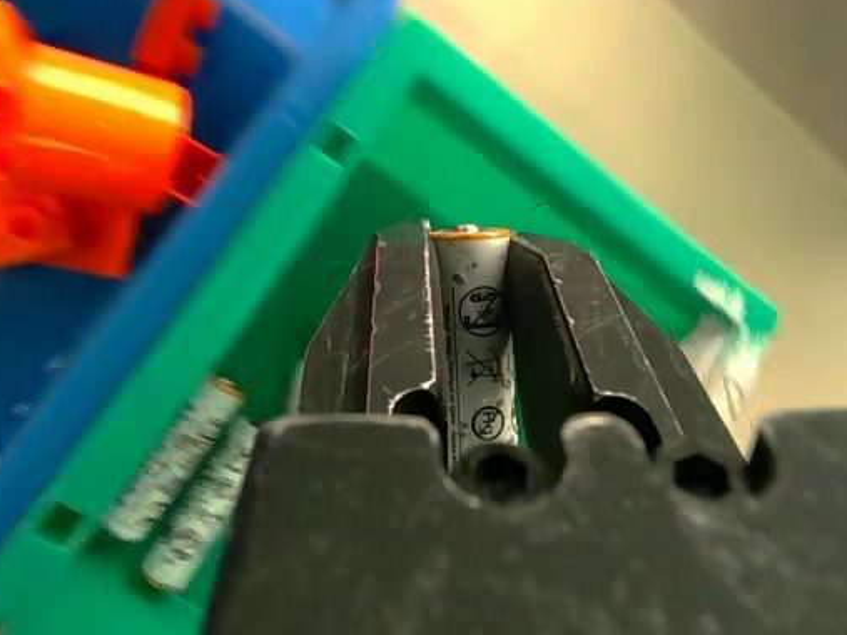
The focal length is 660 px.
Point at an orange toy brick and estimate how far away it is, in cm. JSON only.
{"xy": [182, 9], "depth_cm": 17.7}
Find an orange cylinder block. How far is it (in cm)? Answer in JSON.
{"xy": [101, 126], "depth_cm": 14.8}
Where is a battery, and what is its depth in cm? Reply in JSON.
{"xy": [159, 483], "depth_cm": 16.6}
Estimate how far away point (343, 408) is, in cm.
6.4
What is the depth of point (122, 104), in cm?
14.9
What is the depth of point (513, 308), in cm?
10.4
